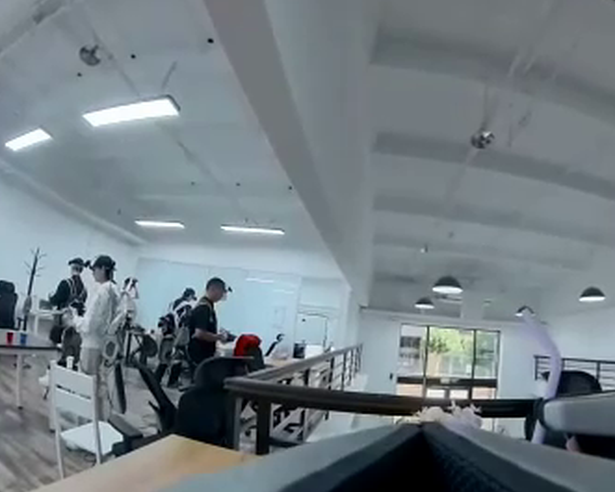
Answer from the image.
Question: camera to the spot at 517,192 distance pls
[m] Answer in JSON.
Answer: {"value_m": 3.61}

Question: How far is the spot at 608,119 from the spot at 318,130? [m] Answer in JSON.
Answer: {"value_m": 2.99}

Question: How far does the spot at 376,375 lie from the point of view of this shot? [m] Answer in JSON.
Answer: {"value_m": 5.57}

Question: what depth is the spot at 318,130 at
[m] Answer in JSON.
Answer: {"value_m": 1.62}

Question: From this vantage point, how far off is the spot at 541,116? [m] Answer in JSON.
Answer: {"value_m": 2.36}

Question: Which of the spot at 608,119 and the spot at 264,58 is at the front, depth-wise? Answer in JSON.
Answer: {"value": "spot at 264,58"}

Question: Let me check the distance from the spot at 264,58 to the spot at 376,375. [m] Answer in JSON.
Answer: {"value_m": 5.93}

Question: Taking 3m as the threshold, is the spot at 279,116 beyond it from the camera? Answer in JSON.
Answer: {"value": false}

